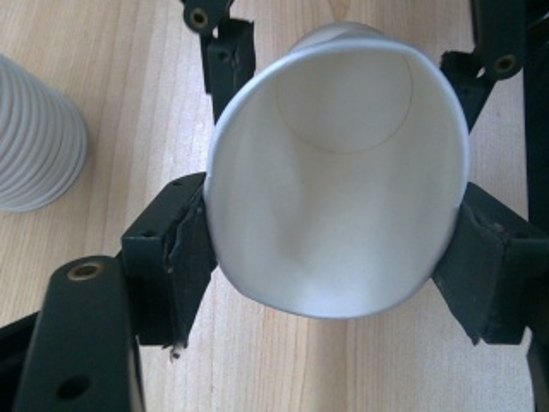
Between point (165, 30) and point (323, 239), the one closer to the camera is point (323, 239).
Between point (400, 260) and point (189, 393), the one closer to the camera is point (400, 260).
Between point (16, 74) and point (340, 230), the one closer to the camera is point (340, 230).
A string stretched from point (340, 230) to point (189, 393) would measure 5.1 in.
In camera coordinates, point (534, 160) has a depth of 9.1 in.
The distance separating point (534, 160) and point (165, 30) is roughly 9.6 in.
